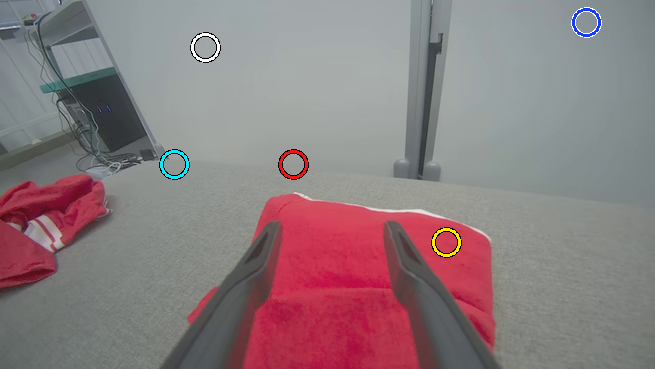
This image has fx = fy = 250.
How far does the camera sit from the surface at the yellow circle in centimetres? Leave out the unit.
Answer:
15.6
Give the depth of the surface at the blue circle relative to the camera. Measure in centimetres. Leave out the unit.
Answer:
36.8
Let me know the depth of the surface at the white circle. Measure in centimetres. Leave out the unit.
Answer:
66.5
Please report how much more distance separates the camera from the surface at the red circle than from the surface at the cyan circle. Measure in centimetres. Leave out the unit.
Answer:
29.1
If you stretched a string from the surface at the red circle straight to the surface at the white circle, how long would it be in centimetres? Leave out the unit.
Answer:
38.9
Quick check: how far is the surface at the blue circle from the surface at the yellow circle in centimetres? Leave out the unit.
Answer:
50.2
